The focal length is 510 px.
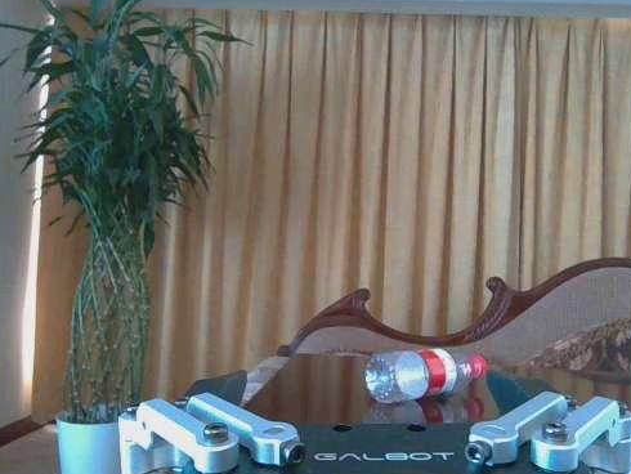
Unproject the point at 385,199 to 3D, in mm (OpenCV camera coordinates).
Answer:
(368, -197, 2639)

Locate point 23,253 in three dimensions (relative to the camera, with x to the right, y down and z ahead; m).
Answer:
(-1.508, 0.086, 2.690)

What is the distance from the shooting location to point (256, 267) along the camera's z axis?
268.9 cm

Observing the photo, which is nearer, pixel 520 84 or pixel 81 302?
pixel 81 302

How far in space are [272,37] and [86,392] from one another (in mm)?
1949

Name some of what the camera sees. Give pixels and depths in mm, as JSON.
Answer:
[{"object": "bottle", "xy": [425, 372], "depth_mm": 640}]

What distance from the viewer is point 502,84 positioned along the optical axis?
2.569 metres

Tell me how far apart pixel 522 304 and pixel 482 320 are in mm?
177

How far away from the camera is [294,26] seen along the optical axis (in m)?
2.737

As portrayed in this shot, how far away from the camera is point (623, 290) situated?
1928 millimetres

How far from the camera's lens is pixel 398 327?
2.540 metres

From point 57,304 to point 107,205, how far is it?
104.1 centimetres

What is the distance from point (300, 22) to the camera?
273.6 centimetres

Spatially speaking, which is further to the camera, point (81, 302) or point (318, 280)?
point (318, 280)

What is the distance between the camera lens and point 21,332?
8.790 ft

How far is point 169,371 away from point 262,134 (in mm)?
1332

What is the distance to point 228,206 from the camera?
8.897 feet

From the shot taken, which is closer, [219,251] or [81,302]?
[81,302]
